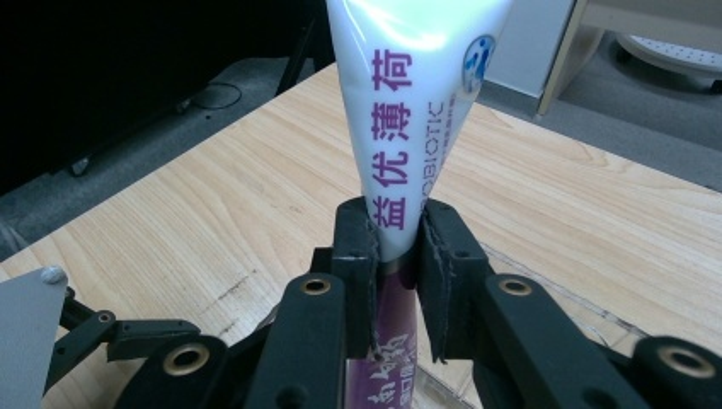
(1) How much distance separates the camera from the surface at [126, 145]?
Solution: 4.4 feet.
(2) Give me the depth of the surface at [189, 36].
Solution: 4.1 feet.
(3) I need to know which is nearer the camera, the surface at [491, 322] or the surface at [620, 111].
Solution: The surface at [491, 322].
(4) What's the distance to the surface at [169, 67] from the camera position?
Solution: 4.1 feet.
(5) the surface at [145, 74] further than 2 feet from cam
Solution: Yes.
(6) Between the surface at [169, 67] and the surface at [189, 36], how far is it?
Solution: 0.4 feet.
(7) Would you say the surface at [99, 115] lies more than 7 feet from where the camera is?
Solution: No.
